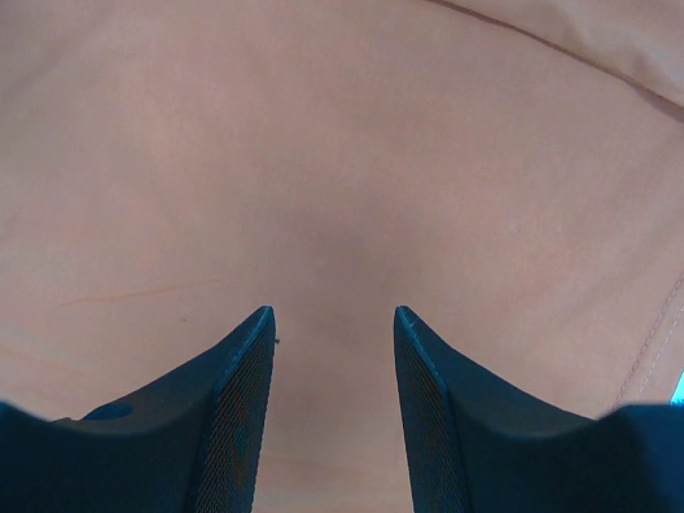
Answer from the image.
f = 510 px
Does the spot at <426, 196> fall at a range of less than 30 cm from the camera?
Yep
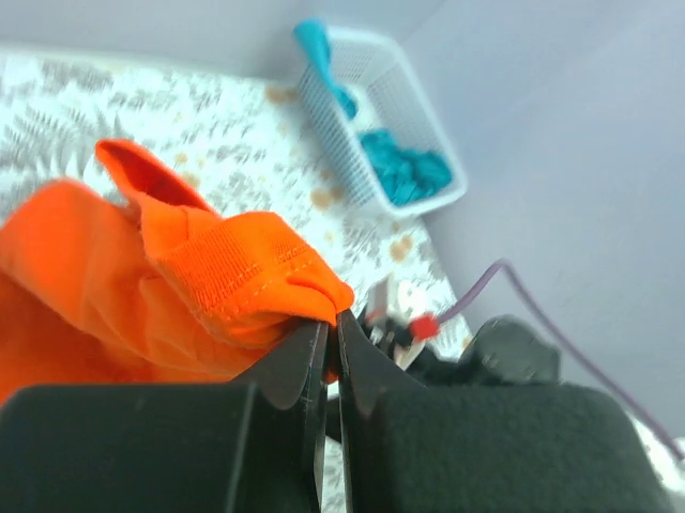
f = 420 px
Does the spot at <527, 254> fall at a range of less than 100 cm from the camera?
Yep
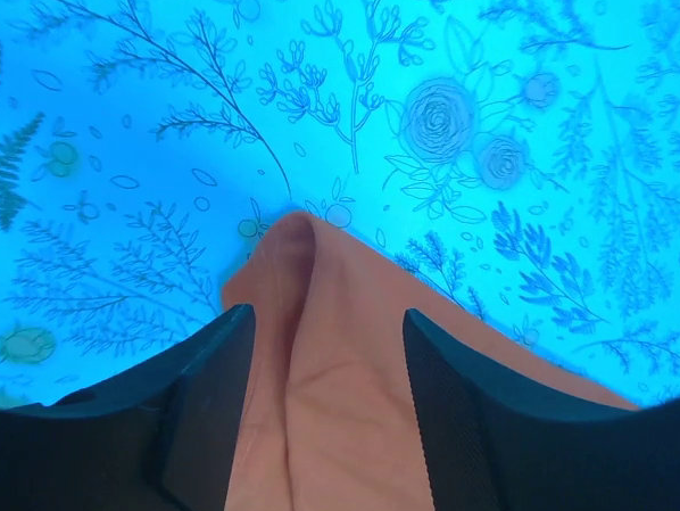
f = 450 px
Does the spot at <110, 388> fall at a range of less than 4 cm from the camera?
Nope
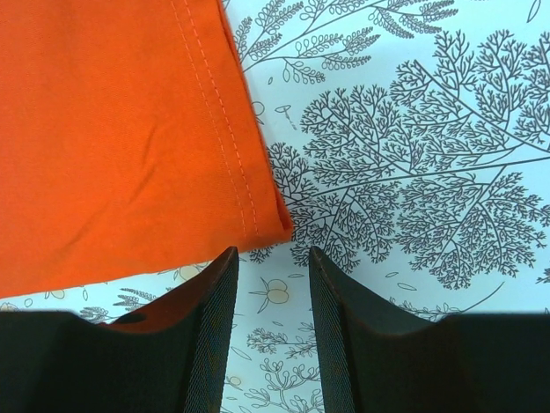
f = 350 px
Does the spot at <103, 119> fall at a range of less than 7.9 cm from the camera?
Nope
